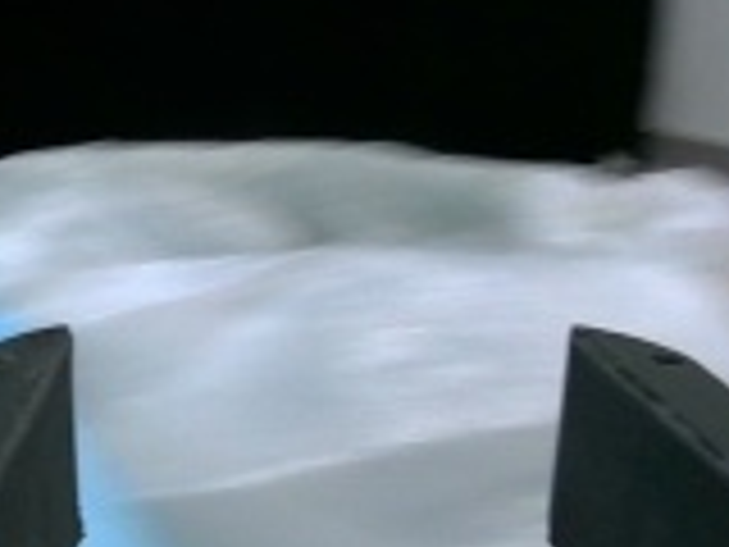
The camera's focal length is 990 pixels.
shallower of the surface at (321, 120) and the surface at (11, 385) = The surface at (11, 385).
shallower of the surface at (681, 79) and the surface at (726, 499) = The surface at (726, 499).
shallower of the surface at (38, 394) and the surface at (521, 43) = The surface at (38, 394).
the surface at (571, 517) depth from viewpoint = 11.0 cm.
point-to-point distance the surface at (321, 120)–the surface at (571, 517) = 157.9 cm.
